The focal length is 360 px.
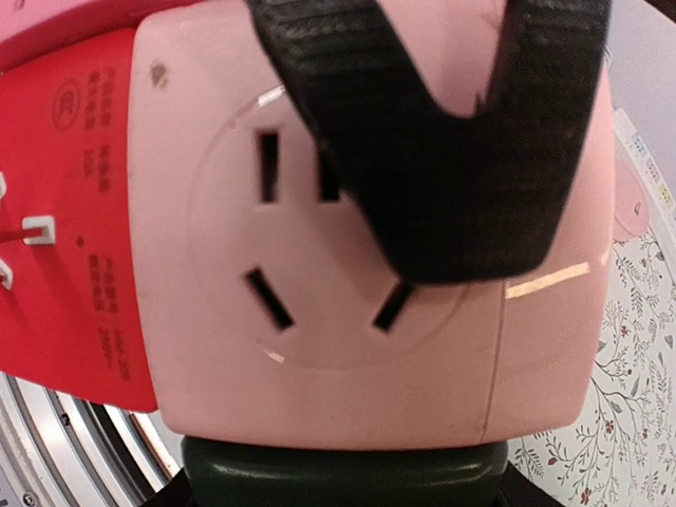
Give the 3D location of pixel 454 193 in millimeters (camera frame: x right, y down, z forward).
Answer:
(12, -6, 37)

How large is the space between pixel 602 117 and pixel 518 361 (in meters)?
0.037

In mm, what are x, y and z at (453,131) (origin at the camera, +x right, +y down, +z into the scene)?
(12, -13, 36)

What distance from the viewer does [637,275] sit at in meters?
0.337

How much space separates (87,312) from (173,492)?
3.9 centimetres

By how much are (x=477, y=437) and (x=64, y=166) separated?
0.079 meters

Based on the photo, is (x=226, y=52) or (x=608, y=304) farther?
(x=608, y=304)

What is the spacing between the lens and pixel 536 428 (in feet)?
0.154

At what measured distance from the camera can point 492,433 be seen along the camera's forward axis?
48 mm

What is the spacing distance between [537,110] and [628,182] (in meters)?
0.451

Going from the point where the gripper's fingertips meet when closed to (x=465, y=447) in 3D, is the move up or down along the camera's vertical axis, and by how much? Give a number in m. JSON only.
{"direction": "up", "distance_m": 0.021}

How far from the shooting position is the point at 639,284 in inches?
13.13

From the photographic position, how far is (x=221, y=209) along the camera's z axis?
0.143 ft

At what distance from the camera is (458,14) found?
3.6 centimetres

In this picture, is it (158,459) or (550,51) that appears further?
(158,459)

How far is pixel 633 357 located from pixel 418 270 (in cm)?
43.0

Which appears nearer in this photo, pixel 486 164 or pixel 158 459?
pixel 486 164

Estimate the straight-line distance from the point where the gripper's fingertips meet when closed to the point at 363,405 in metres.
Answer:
0.056

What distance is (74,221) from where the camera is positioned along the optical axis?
1.86 inches

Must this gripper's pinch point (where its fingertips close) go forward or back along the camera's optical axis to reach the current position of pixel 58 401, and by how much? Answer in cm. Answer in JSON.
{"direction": "forward", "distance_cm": 7.6}

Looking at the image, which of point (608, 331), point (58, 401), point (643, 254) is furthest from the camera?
point (643, 254)

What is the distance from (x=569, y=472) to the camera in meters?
0.243

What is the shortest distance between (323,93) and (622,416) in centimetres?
43.5

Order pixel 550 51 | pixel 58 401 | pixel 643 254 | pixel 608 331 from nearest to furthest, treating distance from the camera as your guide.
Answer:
pixel 550 51 < pixel 58 401 < pixel 608 331 < pixel 643 254

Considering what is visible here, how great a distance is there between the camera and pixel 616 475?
0.255 metres

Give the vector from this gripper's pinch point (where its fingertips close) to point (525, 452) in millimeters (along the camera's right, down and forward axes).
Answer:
(153, 113, 146)

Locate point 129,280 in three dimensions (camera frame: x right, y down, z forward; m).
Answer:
(-0.032, 0.004, 0.048)
